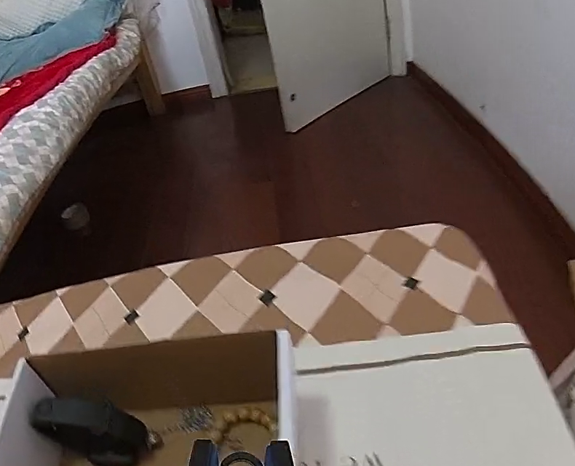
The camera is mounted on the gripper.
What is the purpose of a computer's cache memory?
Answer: Cache memory stores frequently used data so that the processor can access it more quickly.
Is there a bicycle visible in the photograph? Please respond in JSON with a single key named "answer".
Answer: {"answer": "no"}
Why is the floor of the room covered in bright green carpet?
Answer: The floor is not covered in bright green carpet; it is a dark reddish-brown surface.
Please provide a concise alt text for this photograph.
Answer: An open box rests on a table with a diamond-patterned border, with a bed and a door in the background.
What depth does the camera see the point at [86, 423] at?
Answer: around 23.7 cm
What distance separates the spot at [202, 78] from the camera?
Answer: around 207.6 cm
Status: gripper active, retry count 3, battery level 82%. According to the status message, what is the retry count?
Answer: 3 retries
